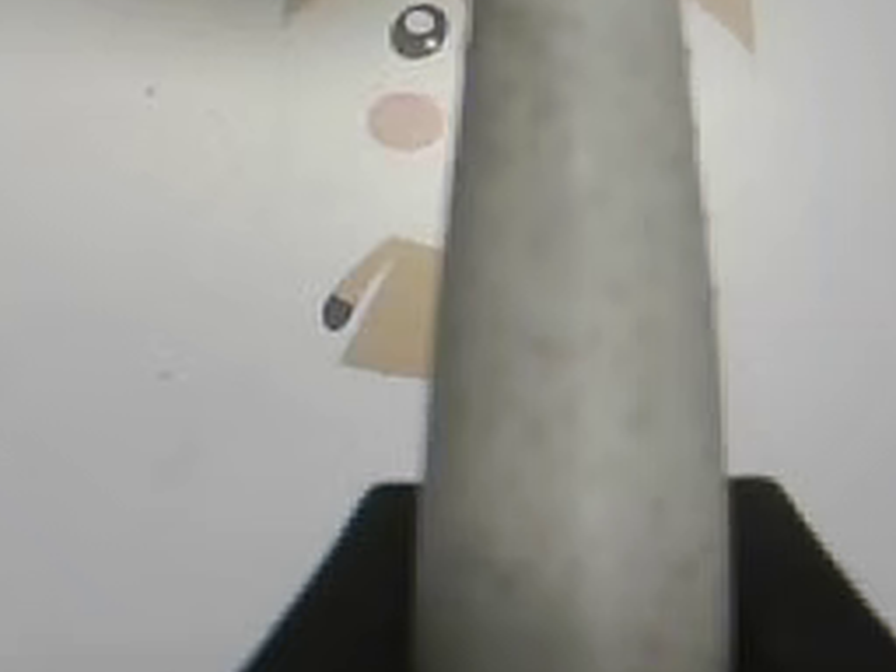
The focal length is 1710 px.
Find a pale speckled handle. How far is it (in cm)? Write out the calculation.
Location: (575, 607)
Endpoints: (439, 341), (712, 341)
Apparent span = 712 - 439 = 273 px
Actual span: about 1.5 cm
Distance = focal length * actual span / apparent span = 1710 * 1.5 / 273 = 9.4 cm
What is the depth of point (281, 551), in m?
0.305
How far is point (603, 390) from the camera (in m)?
0.091
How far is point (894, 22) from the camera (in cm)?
33.2
